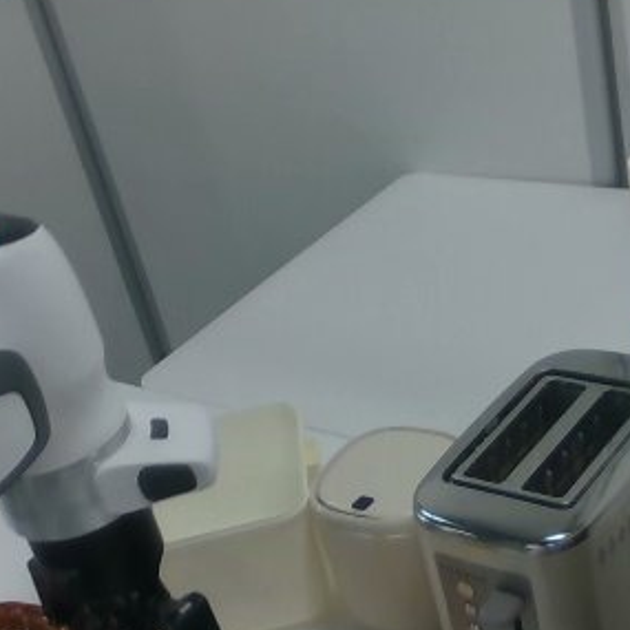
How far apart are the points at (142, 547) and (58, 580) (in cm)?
5.3
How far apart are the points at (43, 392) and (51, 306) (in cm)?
4.6
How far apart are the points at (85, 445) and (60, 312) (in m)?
0.078
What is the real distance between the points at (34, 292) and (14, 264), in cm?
1.9
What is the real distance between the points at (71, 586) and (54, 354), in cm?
15.7
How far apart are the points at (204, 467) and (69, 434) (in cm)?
7.9
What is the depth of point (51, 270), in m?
0.700
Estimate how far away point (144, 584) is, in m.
0.805
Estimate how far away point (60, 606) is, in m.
0.888
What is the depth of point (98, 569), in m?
0.783
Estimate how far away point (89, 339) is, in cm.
72.8
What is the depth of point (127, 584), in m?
0.796
